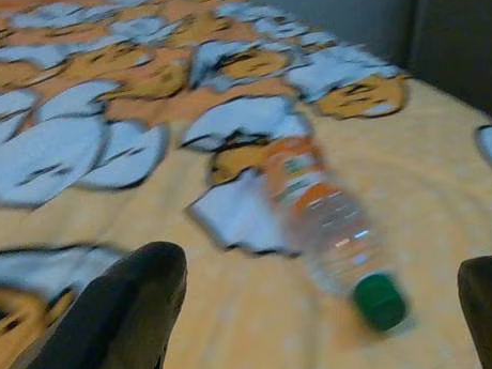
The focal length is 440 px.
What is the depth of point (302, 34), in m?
0.726
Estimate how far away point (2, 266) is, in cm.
27.6
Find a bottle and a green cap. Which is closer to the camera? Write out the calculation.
Bottle: at (323, 219), depth ≈ 28.5 cm
Green cap: at (378, 300), depth ≈ 23.7 cm
Depths: 23.7 < 28.5
Closer: green cap
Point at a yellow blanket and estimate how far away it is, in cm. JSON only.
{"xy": [100, 118], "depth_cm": 45.4}
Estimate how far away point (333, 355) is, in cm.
24.2
